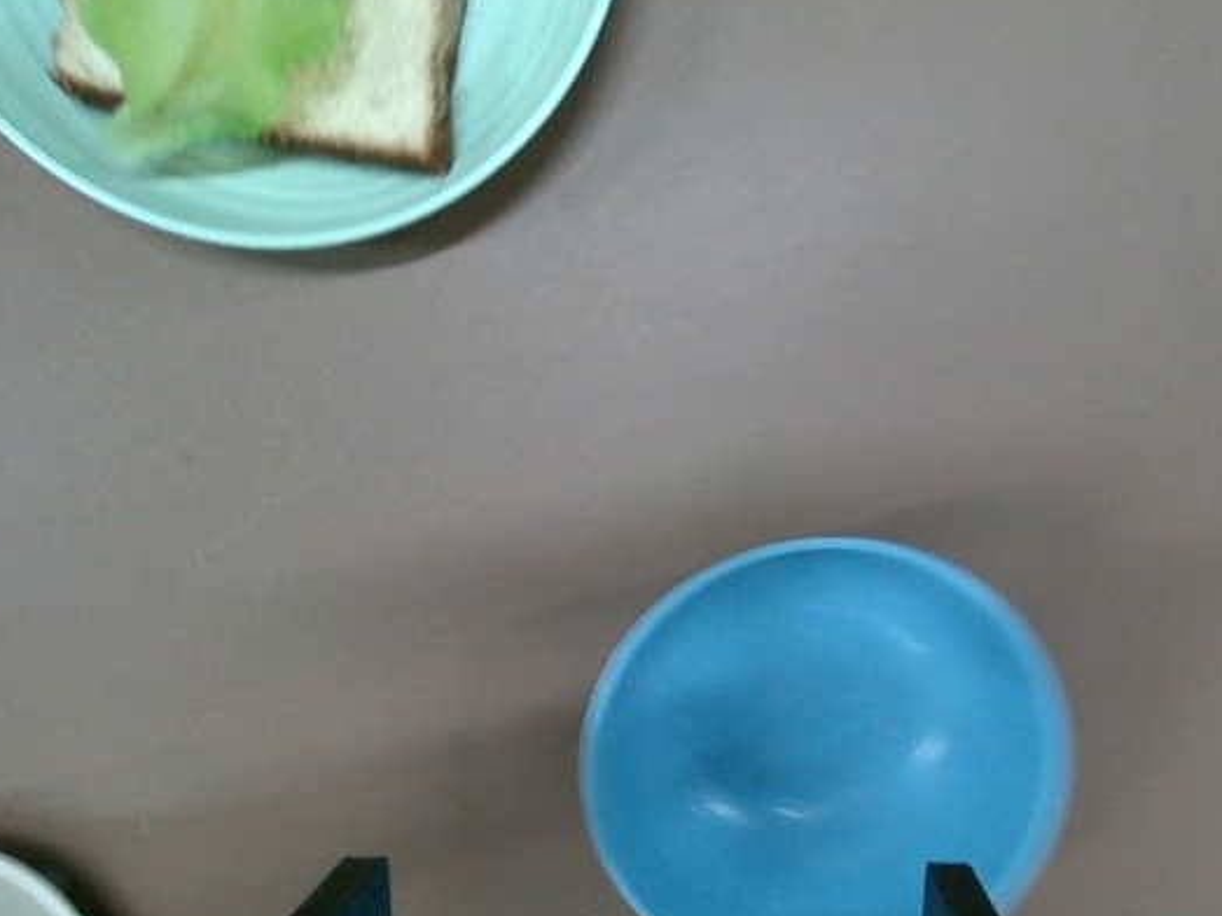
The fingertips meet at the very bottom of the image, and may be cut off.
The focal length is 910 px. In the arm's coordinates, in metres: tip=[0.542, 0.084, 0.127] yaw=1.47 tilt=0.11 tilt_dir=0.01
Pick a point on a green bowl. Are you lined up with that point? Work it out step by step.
Green bowl: at (531, 29)
Spot straight below the gripper: (679, 665)
Error right in the image ≈ -0.038 m
Error up in the image ≈ 0.186 m
Image right, in the arm's axes = (cos(yaw), sin(yaw)) = (cos(1.47), sin(1.47)) = (0.101, 0.995)
Image up, in the arm's axes = (-sin(yaw), cos(yaw)) = (-0.995, 0.101)
Move = error right × image right + error up × image up = -0.038 × (0.101, 0.995) + 0.186 × (-0.995, 0.101) = (-0.189, -0.019) m
Target = tip + move = (0.542, 0.084) + (-0.189, -0.019) = (0.353, 0.065) m
Distance to move = √((-0.189)² + (-0.019)²) = 0.190 m
Lined up (within 0.02 m)? 0.190 ≥ 0.02, so no
